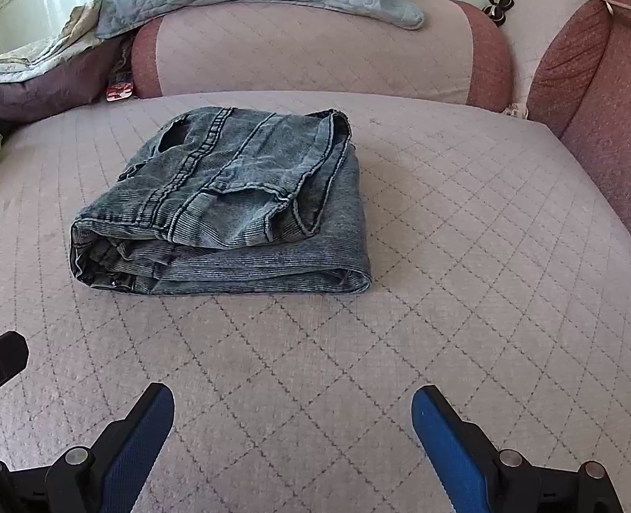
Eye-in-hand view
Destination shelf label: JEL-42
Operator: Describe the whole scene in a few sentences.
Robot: A folded, dark grey-blue denim garment lies on a pale pink quilted surface that looks like a sofa or bed. Behind it is a pink cushioned back with darker reddish ends, with some fabric draped over the top. Two black gripper fingers with blue pads reach in from the bottom of the view.
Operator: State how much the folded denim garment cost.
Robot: Can't tell from the photo.
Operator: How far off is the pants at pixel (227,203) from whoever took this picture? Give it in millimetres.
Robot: The camera is 221 millimetres from the pants at pixel (227,203).
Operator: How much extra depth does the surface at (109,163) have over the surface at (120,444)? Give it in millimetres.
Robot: Something like 310 millimetres.
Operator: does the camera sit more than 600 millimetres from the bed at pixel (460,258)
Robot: No
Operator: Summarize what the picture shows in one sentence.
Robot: A gripper with blue-padded fingers faces a folded denim garment resting on a pale pink quilted sofa or bed.
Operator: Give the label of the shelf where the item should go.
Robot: JEL-42
